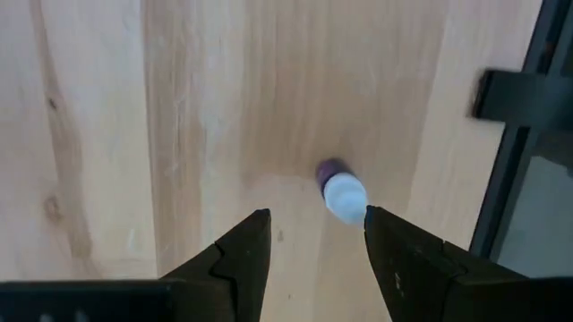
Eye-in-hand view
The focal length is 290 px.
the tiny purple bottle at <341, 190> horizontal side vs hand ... right
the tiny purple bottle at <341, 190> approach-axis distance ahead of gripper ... 16 millimeters
